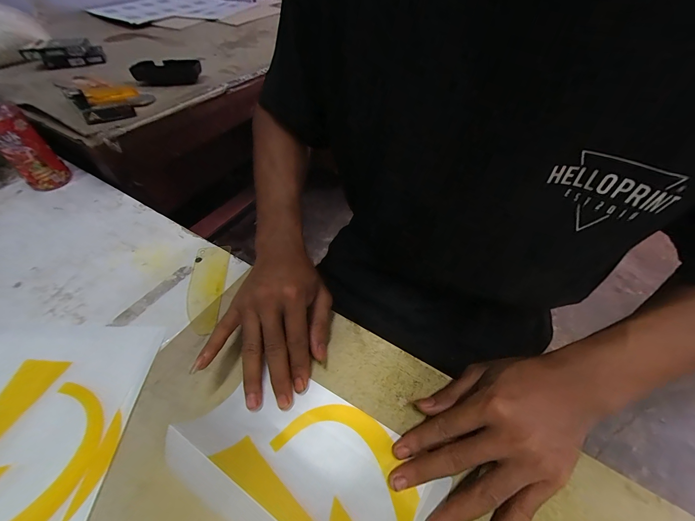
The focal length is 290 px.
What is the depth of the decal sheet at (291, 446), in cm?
21.2
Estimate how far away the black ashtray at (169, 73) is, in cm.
51.1
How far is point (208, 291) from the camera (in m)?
0.339
